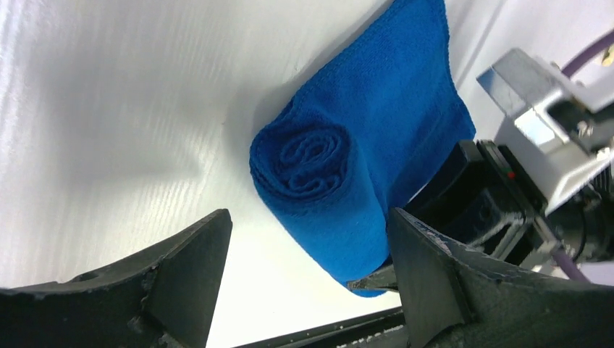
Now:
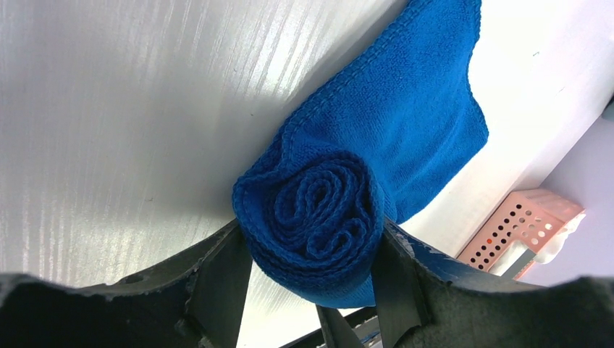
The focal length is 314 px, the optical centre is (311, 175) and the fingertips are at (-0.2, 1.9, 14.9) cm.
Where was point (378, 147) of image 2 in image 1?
[372, 119]
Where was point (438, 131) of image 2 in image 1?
[425, 117]
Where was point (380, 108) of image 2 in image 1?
[372, 82]
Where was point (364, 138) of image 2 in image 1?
[360, 108]
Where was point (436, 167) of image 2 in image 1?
[426, 153]
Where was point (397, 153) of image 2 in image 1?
[389, 130]
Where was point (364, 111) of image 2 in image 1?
[359, 83]
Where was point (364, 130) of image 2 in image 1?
[360, 100]
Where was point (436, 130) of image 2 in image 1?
[424, 115]
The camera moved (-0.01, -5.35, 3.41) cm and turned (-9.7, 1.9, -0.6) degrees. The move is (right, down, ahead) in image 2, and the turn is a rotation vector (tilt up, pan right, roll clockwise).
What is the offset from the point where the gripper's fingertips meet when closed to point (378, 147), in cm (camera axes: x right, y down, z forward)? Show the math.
In image 1: (372, 119)
Lens distortion: small
Without the rotation = (372, 119) rotated by (9.7, -1.9, 0.6) degrees = (365, 63)
Disparity in y = 63 - 147 = -84 px
Pixels from centre = 63 - 175 = -112 px
Depth = (focal length * move down - pixels from centre * move ahead) / disparity = (314 * (-5.35) - (-112) * 3.41) / (-84) = (-1679.9 - (-381.92)) / (-84) = -1297.98 / (-84) = 15.5 cm
Right of the camera = (x - centre x) * depth / focal length = (378 - 311) * 15.5 / 314 = 3.3 cm
Down from the camera = (y - centre y) * depth / focal length = (147 - 175) * 15.5 / 314 = -1.4 cm
Offset = (right, down, depth) - fingertips = (3.3, -1.4, 15.5) - (-0.2, 1.9, 14.9) = (3.5, -3.3, 0.6) cm
If I closed now, would that point be between the fingertips? no
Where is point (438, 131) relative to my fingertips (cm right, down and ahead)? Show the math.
In image 1: (425, 117)
Lens distortion: small
Without the rotation = (425, 117) rotated by (9.7, -1.9, 0.6) degrees = (419, 62)
Disparity in y = 62 - 131 = -69 px
Pixels from centre = 62 - 175 = -113 px
Depth = (focal length * move down - pixels from centre * move ahead) / disparity = (314 * (-5.35) - (-113) * 3.41) / (-69) = (-1679.9 - (-385.33)) / (-69) = -1294.57 / (-69) = 18.8 cm
Right of the camera = (x - centre x) * depth / focal length = (438 - 311) * 18.8 / 314 = 7.6 cm
Down from the camera = (y - centre y) * depth / focal length = (131 - 175) * 18.8 / 314 = -2.6 cm
Offset = (right, down, depth) - fingertips = (7.6, -2.6, 18.8) - (-0.2, 1.9, 14.9) = (7.8, -4.5, 3.9) cm
If I closed now, would that point be between the fingertips? no
